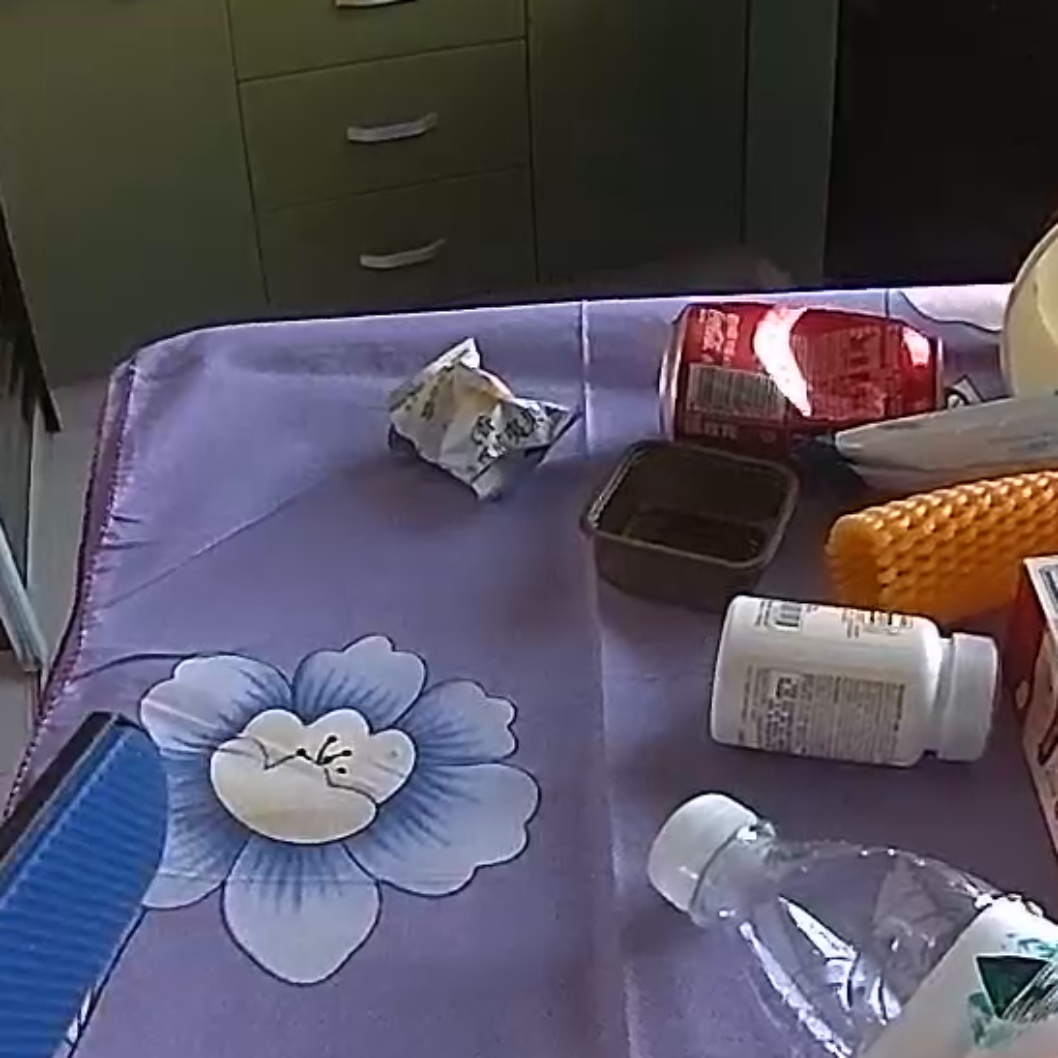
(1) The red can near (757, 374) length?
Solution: Approx. 11.0 cm
